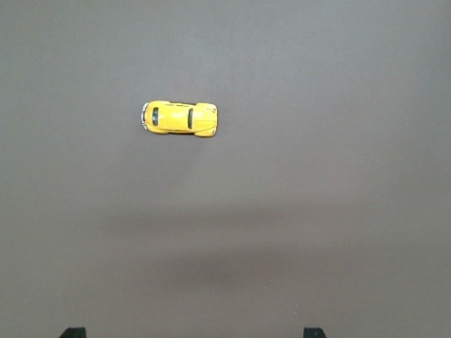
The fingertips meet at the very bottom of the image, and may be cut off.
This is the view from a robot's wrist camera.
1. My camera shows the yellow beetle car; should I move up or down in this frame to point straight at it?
It has to go up to point at the yellow beetle car.
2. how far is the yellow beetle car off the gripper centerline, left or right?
Around 7.1 centimetres left.
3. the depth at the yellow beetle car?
Roughly 52.2 centimetres.
